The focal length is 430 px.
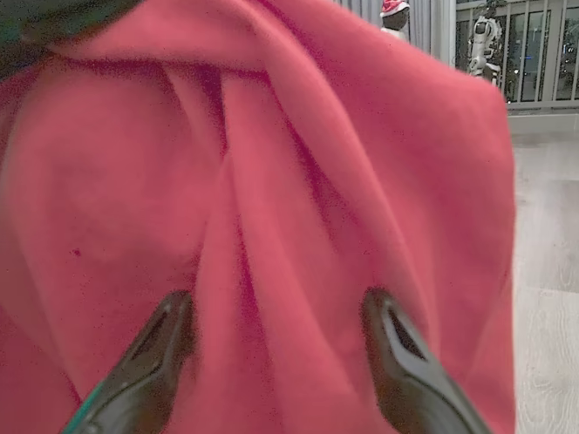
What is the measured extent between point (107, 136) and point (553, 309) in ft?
4.022

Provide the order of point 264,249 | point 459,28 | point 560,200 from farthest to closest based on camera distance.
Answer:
1. point 459,28
2. point 560,200
3. point 264,249

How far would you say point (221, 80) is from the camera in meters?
0.134

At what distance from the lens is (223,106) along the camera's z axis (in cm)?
13.2

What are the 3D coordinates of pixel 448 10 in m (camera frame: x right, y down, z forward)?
(1.177, -1.530, 3.313)

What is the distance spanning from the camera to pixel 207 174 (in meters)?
0.136

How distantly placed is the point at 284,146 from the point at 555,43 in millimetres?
3855

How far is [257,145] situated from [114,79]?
0.049 meters

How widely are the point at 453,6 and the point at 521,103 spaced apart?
2.935 feet

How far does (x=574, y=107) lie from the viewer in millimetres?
3256

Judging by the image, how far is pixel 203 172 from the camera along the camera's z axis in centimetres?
13.6

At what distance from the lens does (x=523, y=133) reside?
10.560ft

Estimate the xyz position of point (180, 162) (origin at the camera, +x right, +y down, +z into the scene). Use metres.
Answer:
(-0.034, -0.017, 0.137)

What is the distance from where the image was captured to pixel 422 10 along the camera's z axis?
10.987 ft

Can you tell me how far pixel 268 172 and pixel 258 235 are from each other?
20 mm

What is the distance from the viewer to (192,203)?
0.135 meters

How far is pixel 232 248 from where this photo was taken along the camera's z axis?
12.4 centimetres

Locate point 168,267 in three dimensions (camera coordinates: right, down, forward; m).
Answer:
(-0.037, 0.016, 0.133)

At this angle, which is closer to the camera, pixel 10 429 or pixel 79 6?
pixel 79 6

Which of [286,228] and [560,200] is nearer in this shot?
[286,228]

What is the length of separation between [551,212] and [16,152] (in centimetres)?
193.2

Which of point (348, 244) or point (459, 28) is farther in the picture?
point (459, 28)

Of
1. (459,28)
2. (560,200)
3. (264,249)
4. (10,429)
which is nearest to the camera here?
(264,249)
